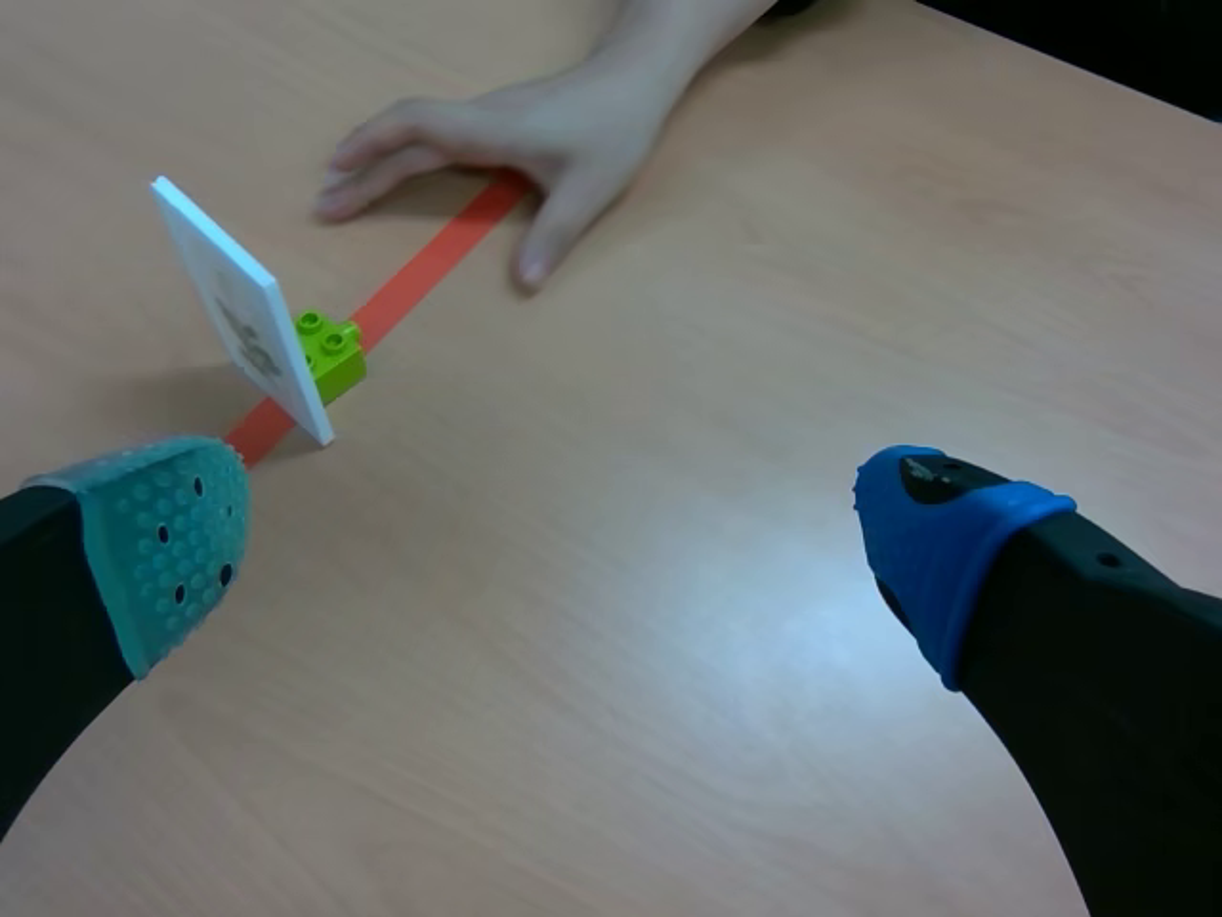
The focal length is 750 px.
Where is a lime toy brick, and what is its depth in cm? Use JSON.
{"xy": [327, 352], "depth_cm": 31.8}
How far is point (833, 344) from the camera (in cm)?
37.7
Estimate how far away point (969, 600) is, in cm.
8.9
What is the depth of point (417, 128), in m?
0.358
